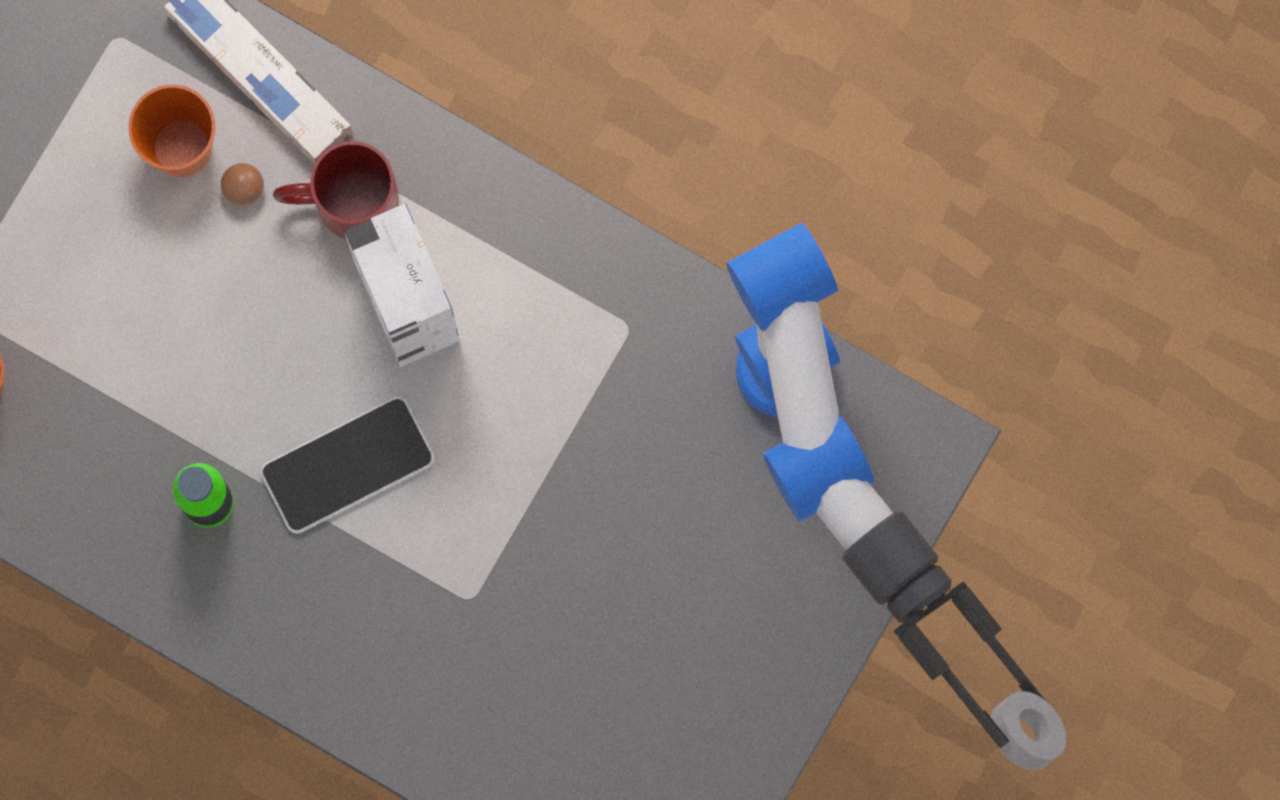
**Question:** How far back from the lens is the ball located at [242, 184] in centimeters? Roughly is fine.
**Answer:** 428

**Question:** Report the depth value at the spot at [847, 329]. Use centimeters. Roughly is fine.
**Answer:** 495

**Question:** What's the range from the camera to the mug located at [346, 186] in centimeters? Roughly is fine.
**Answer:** 432

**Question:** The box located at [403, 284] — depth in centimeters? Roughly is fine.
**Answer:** 413

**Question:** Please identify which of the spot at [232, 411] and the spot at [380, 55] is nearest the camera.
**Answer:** spot at [232, 411]

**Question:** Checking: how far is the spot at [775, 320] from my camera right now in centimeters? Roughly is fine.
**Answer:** 392

